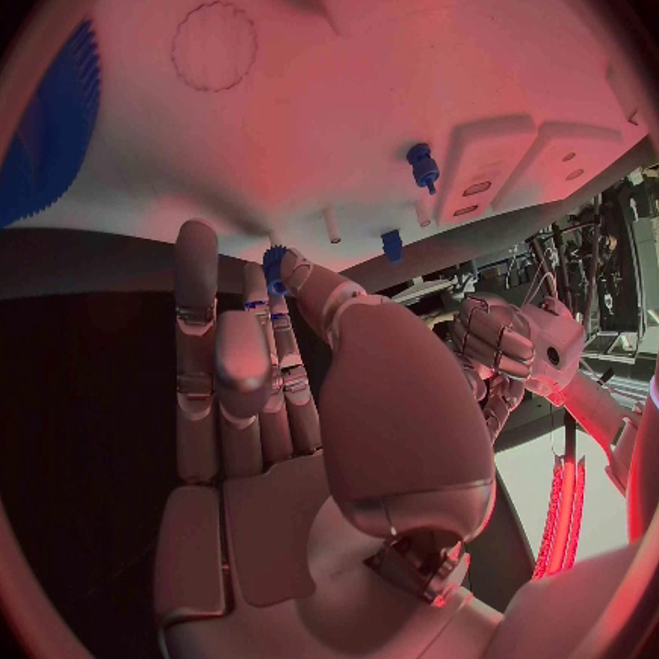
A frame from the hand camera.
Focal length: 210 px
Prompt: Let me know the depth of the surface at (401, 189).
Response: ~123 mm

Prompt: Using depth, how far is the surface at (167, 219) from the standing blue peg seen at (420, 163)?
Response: ~131 mm

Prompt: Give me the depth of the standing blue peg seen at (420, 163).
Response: ~87 mm

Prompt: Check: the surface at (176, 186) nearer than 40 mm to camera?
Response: No

